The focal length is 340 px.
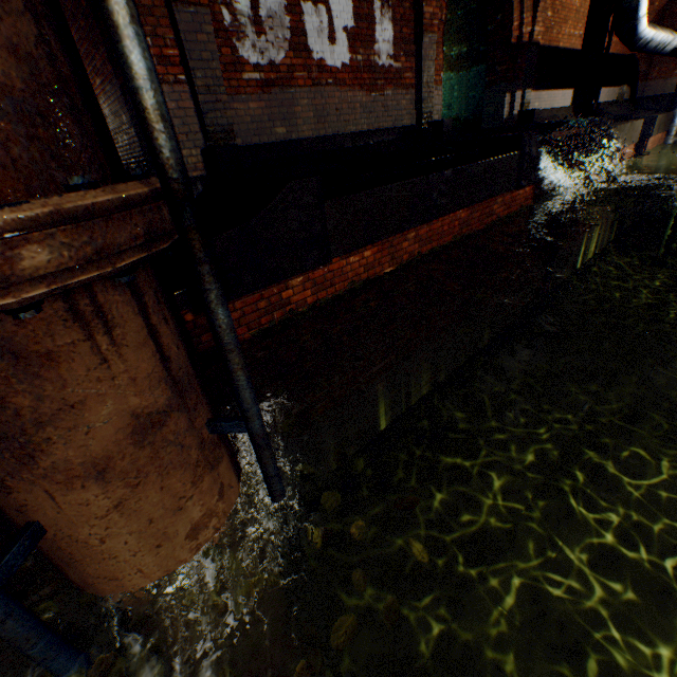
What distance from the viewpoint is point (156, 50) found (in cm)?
422

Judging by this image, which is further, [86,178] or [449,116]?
[449,116]

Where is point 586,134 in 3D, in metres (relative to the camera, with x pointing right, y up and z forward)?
(6.38, 5.24, 8.70)

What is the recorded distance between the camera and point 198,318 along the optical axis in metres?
3.63

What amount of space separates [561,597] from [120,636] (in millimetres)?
5748

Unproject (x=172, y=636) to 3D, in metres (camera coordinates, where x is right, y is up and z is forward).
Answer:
(-0.94, -1.70, 1.93)

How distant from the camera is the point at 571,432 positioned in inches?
273

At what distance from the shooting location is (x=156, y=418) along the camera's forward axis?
56.2 inches

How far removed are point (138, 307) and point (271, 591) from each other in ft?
7.63

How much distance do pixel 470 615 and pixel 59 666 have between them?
501 cm

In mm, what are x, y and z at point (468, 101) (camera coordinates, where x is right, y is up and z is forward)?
(4295, 7871, 11219)

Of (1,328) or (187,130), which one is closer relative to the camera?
(1,328)

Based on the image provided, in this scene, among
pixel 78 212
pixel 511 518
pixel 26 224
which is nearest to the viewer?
pixel 26 224

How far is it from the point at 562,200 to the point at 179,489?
36.9ft

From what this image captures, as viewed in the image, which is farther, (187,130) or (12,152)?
(187,130)

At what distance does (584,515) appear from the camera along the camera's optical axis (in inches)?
223

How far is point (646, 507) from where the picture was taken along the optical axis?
5742mm

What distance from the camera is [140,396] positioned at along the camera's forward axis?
135cm

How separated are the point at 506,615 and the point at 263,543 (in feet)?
15.4

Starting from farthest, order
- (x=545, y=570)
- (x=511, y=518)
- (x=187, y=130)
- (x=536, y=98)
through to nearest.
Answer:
1. (x=536, y=98)
2. (x=511, y=518)
3. (x=545, y=570)
4. (x=187, y=130)

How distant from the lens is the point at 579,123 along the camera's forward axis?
30.2 feet

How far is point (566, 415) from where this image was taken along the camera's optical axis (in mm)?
7305

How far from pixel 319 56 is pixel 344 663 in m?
8.98
